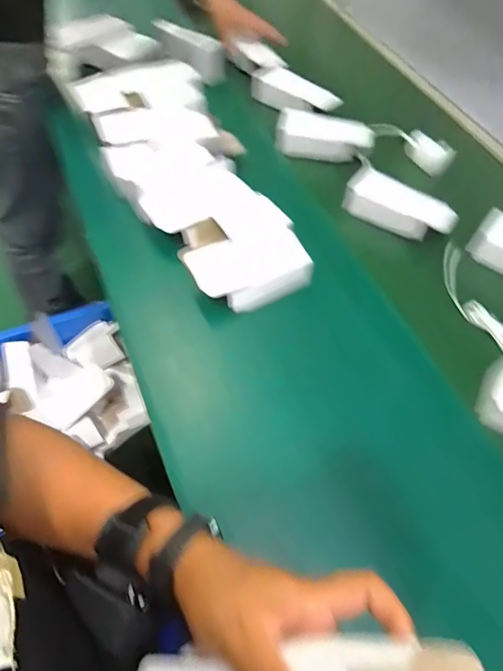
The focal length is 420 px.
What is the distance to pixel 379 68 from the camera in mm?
1169

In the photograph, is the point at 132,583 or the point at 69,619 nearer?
the point at 132,583

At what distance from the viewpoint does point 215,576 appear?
0.886 ft

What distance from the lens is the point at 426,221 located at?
60.5 cm

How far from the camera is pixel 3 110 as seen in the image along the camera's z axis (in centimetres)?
68.5

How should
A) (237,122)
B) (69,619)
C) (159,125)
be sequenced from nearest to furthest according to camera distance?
(69,619)
(159,125)
(237,122)

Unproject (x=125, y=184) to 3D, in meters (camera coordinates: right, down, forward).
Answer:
(-0.178, -0.213, 0.592)

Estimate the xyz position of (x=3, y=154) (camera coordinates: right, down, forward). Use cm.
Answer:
(-44.7, -32.6, 76.0)

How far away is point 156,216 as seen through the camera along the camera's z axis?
0.563 metres

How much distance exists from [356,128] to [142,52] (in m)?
0.455

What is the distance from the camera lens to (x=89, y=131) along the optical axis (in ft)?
2.428

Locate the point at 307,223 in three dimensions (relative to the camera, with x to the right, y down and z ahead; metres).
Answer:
(0.096, -0.192, 0.717)

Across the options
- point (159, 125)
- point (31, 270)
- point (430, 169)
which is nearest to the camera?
point (159, 125)

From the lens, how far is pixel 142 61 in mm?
795

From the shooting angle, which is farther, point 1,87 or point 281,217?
point 1,87

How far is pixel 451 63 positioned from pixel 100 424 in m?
1.794

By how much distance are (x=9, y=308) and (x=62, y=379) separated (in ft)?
3.008

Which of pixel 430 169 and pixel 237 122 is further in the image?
pixel 237 122

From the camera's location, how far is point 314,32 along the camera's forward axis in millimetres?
1115

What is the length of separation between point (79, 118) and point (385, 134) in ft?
1.797

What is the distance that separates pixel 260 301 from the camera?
0.560 meters

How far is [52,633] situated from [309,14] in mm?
1335

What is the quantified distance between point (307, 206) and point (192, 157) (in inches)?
8.48
